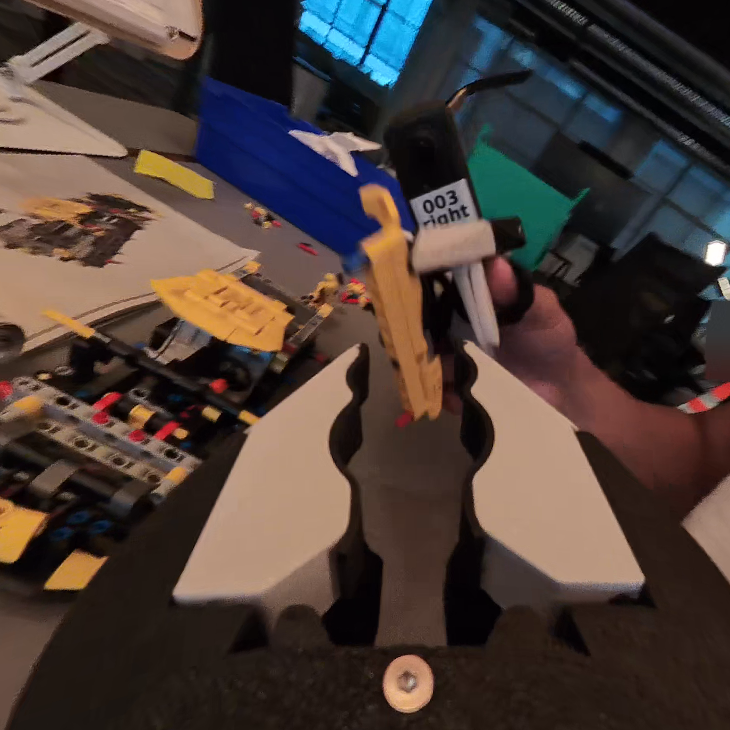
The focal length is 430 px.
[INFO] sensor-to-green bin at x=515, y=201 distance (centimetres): 139
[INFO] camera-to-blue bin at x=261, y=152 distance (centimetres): 60
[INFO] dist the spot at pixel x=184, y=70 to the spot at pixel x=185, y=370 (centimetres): 75
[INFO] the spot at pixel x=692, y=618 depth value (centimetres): 5
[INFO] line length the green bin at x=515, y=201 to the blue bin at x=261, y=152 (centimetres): 105
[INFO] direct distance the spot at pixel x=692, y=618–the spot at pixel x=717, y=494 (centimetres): 31
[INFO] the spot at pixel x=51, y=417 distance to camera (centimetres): 20
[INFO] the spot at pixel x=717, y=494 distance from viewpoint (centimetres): 27
